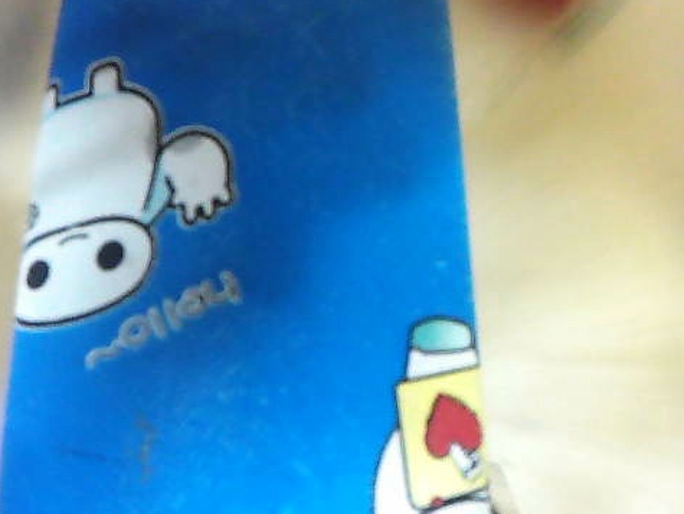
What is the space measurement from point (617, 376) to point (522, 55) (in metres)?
0.108

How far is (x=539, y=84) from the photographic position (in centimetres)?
22.0

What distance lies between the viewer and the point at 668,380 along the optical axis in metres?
0.207

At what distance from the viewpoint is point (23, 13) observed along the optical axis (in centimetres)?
21.3

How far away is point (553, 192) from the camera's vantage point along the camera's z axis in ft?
0.710

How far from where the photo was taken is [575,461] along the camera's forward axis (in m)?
0.199

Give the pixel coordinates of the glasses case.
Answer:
[258, 275]

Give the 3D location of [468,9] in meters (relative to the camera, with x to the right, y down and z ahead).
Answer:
(0.042, -0.081, 0.215)

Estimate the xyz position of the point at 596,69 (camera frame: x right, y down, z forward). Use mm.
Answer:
(85, -63, 222)

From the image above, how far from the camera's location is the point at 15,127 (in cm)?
21.1

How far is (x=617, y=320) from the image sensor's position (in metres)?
0.209

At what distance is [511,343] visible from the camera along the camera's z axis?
20.5 cm

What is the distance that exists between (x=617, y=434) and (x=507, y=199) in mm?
79

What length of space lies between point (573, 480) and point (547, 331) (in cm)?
4.4

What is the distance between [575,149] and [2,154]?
0.188 metres
